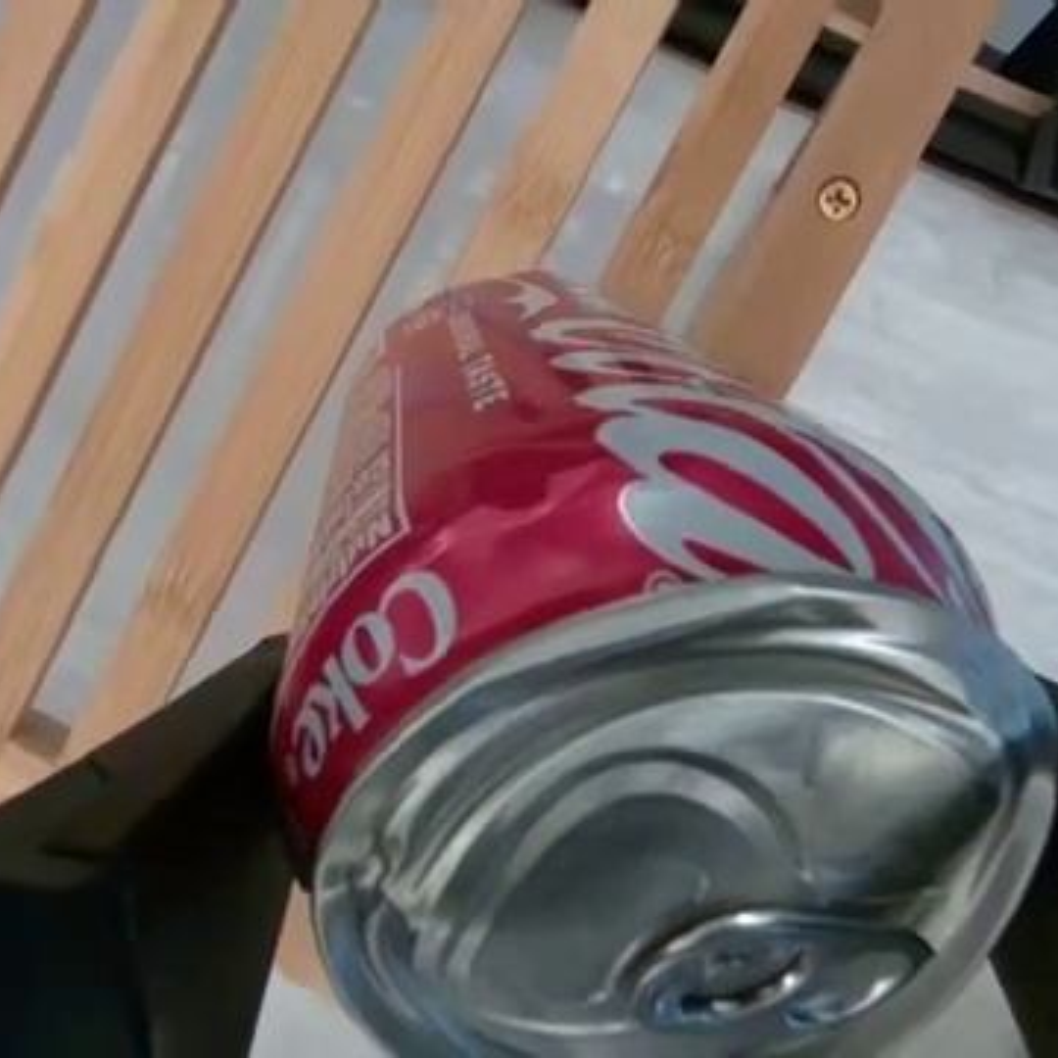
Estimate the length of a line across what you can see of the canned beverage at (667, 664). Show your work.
Actual span ≈ 5.9 cm
Edge pixels: (286, 664), (1021, 664)
Apparent span = 1021 − 286 = 735 px
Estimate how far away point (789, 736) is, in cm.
7.1
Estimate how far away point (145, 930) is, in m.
0.06
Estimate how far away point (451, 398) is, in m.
0.10
